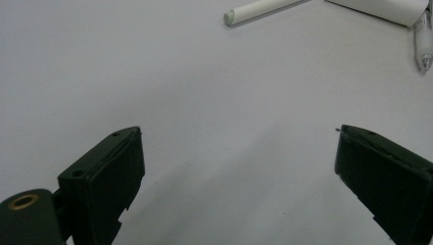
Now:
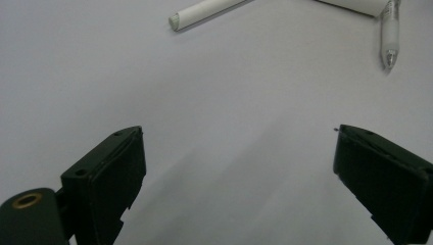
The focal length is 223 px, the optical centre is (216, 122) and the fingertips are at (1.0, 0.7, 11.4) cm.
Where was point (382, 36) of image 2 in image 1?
[416, 43]
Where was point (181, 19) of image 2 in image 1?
[235, 16]
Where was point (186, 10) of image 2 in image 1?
[240, 8]
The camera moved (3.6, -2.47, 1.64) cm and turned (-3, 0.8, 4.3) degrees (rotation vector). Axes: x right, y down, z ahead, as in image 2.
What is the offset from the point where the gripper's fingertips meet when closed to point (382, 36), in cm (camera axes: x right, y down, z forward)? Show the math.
In image 1: (416, 43)
Lens distortion: small
Without the rotation = (416, 43) rotated by (3, -0.8, -4.3) degrees = (408, 16)
Disparity in x = 408 − 382 = 26 px
Pixels from centre = 408 − 216 = 192 px
Depth = (focal length × move right − pixels from centre × move ahead) / disparity = (223 × 3.6 − 192 × 1.64) / 26 = (802.8 − 314.88) / 26 = 487.92 / 26 = 18.8 cm
Right of the camera ≈ 14.2 cm
Down from the camera ≈ -7.4 cm
Offset = (right, down, depth) − fingertips = (14.2, -7.4, 18.8) − (1.0, 0.7, 11.4) = (13.2, -8.1, 7.4) cm
Would closing now pinch that exact spot? no
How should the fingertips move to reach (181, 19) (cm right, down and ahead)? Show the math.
In image 1: (235, 16)
Lens distortion: small
Without the rotation = (235, 16) rotated by (3, -0.8, -4.3) degrees = (224, 0)
Disparity in x = 224 − 181 = 43 px
Pixels from centre = 224 − 216 = 8 px
Depth = (focal length × move right − pixels from centre × move ahead) / disparity = (223 × 3.6 − 8 × 1.64) / 43 = (802.8 − 13.12) / 43 = 789.68 / 43 = 18.4 cm
Right of the camera ≈ -3.0 cm
Down from the camera ≈ -8.6 cm
Offset = (right, down, depth) − fingertips = (-3.0, -8.6, 18.4) − (1.0, 0.7, 11.4) = (-4.0, -9.3, 7.0) cm
Would closing now pinch that exact spot? no
